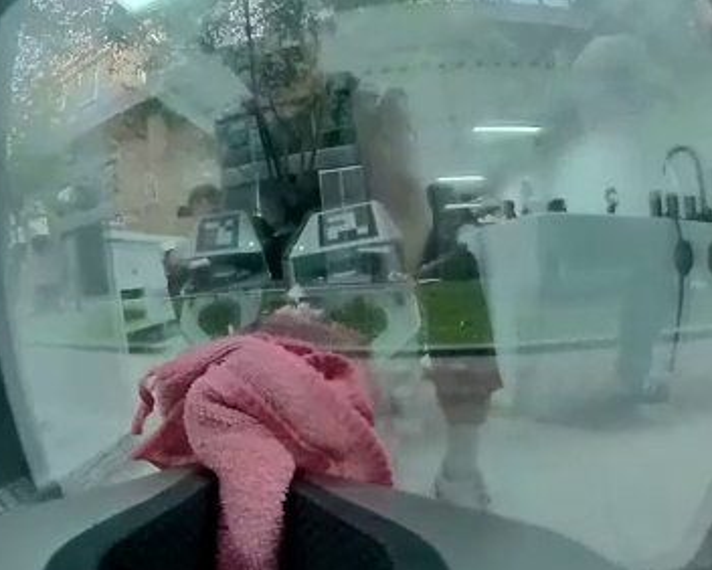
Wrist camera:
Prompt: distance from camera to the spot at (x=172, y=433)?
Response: Looks like 8.6 cm.

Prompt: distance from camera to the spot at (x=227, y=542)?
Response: Looks like 7.0 cm.

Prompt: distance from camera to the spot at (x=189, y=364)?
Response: Looks like 9.2 cm.

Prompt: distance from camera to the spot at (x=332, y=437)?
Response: Looks like 9.2 cm.

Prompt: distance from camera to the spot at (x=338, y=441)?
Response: Looks like 9.3 cm.

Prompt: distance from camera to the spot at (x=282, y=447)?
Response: Looks like 8.6 cm.

